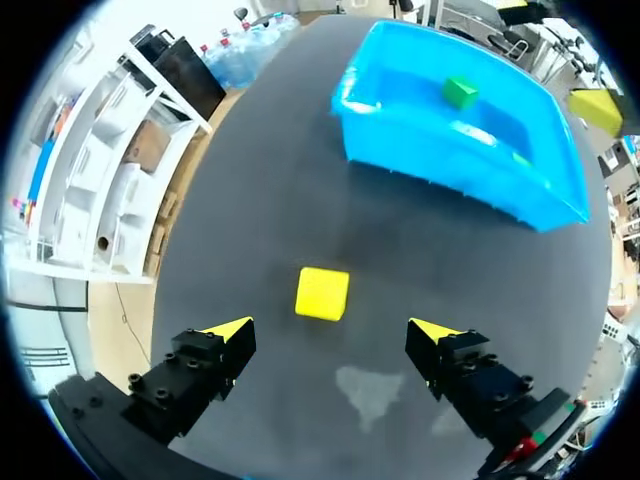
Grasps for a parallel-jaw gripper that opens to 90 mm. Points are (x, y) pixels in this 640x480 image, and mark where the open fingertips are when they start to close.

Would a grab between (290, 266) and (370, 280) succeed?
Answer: Yes

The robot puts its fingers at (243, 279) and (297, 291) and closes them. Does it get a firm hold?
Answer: No

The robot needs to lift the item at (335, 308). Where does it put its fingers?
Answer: [[292, 286], [362, 297]]

